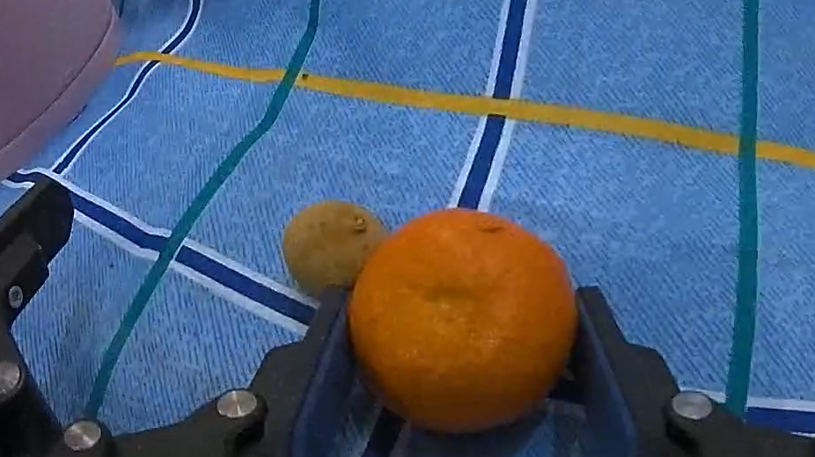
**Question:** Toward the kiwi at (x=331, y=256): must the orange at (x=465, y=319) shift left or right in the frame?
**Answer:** Left

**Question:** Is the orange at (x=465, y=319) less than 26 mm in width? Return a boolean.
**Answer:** False

